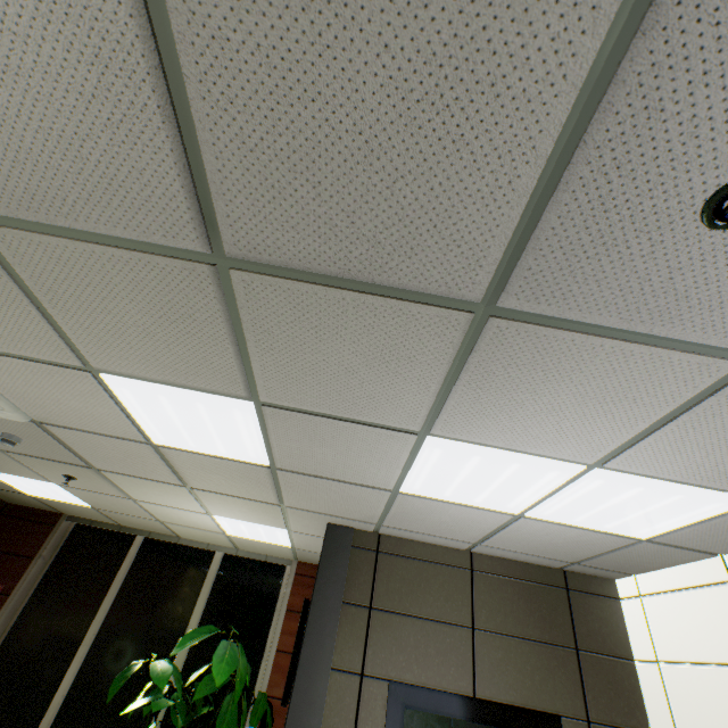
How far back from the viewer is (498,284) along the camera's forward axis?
4.16ft

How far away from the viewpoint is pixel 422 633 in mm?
3434

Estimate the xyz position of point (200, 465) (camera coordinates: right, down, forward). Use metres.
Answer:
(-1.42, 0.89, 3.18)

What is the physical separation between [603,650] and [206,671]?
519 cm

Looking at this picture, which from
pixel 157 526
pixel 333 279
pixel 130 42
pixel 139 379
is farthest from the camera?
pixel 157 526

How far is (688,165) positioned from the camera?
90 centimetres

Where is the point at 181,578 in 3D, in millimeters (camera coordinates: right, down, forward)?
(-2968, 3486, 5918)

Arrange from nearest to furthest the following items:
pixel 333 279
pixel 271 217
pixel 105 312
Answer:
1. pixel 271 217
2. pixel 333 279
3. pixel 105 312

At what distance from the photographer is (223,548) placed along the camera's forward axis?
6082mm

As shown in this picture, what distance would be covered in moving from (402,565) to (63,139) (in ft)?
13.3

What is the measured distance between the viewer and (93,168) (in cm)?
116

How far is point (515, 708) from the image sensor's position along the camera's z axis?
124 inches

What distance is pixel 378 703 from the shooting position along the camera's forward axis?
10.2ft

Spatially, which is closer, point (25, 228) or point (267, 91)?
point (267, 91)

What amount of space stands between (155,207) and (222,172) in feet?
1.03

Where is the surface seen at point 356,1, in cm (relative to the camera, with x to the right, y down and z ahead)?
(-2, -76, 76)

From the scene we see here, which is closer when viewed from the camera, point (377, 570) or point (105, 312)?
point (105, 312)

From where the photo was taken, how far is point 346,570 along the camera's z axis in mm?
3662

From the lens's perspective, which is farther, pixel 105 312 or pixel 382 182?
pixel 105 312

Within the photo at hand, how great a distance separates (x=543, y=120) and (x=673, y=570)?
410 centimetres

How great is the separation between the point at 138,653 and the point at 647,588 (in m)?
6.61

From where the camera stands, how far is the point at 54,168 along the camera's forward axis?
1.18 meters

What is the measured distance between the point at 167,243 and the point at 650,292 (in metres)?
1.67
